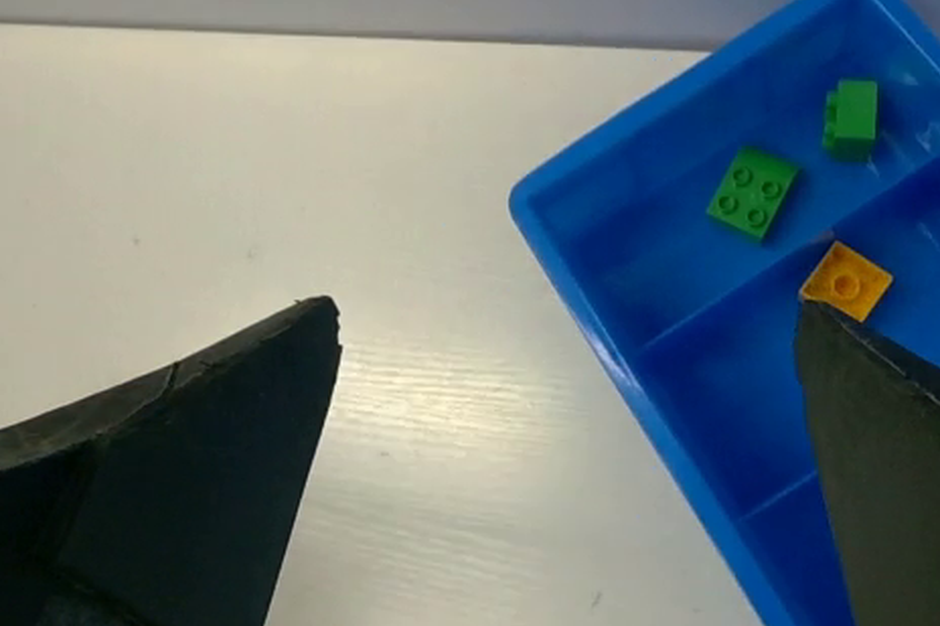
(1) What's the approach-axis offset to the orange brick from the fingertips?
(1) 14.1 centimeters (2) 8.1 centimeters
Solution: 1
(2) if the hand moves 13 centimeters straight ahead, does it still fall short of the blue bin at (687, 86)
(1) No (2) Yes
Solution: 2
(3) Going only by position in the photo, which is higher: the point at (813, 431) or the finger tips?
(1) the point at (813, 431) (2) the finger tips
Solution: 2
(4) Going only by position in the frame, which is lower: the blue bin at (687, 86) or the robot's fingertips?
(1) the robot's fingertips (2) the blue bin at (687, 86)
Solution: 1
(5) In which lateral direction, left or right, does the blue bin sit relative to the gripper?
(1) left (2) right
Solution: 2
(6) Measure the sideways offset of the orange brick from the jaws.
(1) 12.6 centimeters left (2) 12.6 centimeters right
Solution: 2
